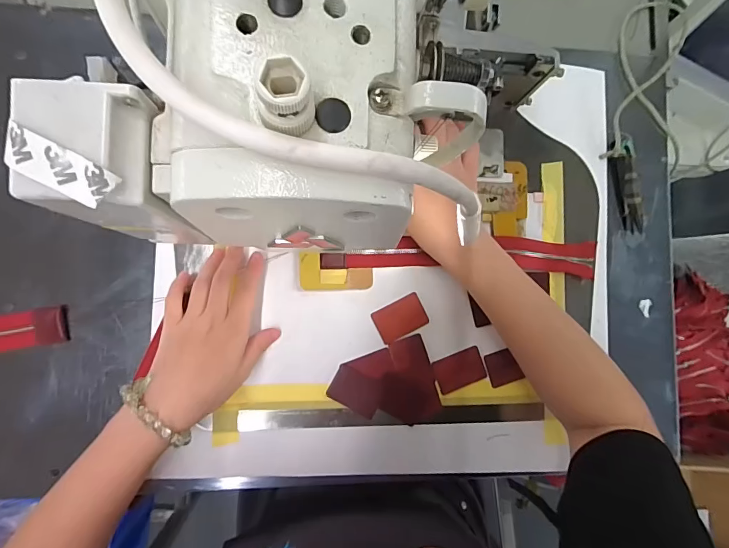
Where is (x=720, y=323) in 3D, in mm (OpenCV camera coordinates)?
(610, 85, 690)

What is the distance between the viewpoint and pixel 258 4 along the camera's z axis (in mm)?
145

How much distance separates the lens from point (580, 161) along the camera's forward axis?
17.32 inches

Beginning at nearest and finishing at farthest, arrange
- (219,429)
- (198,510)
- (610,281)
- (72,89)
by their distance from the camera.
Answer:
(72,89) → (219,429) → (610,281) → (198,510)

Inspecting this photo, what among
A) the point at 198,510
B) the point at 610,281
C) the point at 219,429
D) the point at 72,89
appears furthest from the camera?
the point at 198,510

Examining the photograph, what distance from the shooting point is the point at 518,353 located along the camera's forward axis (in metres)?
0.373

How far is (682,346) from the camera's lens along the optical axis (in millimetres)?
661

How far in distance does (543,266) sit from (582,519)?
231 millimetres

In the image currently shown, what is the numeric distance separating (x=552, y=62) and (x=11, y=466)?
590 millimetres

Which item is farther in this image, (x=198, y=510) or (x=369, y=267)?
(x=198, y=510)

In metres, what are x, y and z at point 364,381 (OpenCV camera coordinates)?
(0.000, 0.107, 0.400)

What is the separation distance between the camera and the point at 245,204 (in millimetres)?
155

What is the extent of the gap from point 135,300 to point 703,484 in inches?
38.58

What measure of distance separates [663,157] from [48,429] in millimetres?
692

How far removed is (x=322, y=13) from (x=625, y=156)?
0.417 m

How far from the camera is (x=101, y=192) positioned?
0.480 ft

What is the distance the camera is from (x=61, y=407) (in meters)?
0.373

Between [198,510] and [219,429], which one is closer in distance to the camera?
[219,429]

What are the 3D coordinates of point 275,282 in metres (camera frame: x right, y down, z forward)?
(-0.087, 0.009, 0.393)

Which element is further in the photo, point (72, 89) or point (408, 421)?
point (408, 421)

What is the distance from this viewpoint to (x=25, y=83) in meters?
0.147

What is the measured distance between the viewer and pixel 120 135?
153 mm

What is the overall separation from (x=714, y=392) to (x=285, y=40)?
844mm
